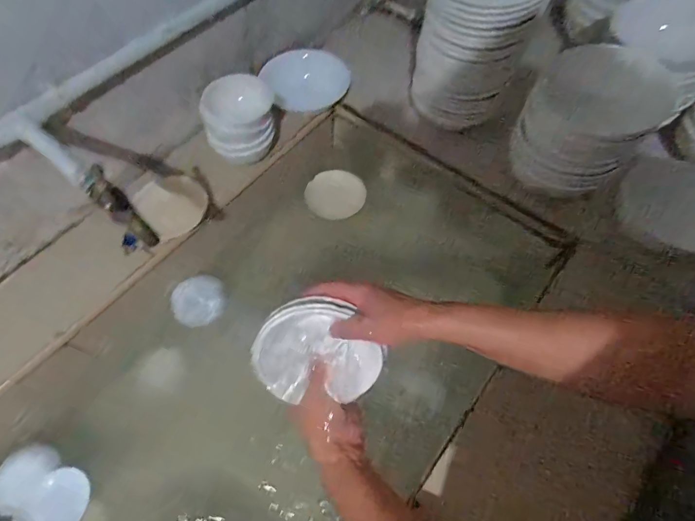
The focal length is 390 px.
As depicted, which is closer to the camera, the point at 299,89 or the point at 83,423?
the point at 83,423

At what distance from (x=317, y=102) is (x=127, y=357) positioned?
1.848 feet

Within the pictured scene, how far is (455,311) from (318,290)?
15.0 centimetres

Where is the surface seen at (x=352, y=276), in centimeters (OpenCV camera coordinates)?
(0.8, 2.9, 72.0)

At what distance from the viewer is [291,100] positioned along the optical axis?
0.747 meters

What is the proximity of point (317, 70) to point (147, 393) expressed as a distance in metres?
0.629

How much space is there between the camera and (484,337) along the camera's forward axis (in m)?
0.399

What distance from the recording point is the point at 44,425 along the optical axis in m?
0.525

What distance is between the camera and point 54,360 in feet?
1.769

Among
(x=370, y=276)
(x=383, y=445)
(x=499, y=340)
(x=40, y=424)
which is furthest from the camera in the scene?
(x=370, y=276)

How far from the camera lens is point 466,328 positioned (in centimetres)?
40.3

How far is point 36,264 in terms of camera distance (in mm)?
559

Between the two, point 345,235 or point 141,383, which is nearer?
point 141,383

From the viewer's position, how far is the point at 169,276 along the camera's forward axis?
614 millimetres

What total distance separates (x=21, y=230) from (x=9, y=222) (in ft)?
0.058

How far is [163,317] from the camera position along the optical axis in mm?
615

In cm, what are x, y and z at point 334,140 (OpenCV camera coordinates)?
(-2.5, -22.2, 72.2)

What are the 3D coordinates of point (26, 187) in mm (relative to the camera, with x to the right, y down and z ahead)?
(-450, -103, 523)

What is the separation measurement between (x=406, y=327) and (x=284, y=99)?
1.752 feet

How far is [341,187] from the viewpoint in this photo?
0.724 metres

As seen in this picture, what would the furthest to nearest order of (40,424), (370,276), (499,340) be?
1. (370,276)
2. (40,424)
3. (499,340)

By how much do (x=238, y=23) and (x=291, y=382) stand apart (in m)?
0.603

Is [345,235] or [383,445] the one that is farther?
[345,235]
